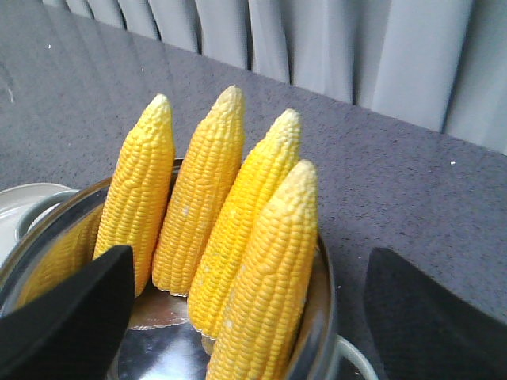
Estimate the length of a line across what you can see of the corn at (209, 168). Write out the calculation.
Physical size ~ 17.3 cm
Edges: (164, 289), (239, 89)
Apparent size = sqrt((239 - 164)**2 + (289 - 89)**2) = 214 px
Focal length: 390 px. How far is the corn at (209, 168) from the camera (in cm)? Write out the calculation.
Depth = focal length * physical size / apparent size = 390 * 17.3 / 214 = 31.5 cm
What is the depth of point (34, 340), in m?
0.07
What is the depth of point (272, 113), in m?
0.61
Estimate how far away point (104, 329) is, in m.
0.09
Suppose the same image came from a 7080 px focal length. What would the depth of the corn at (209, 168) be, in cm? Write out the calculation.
Depth = focal length * physical size / apparent size = 7080 * 17.3 / 214 = 572.4 cm
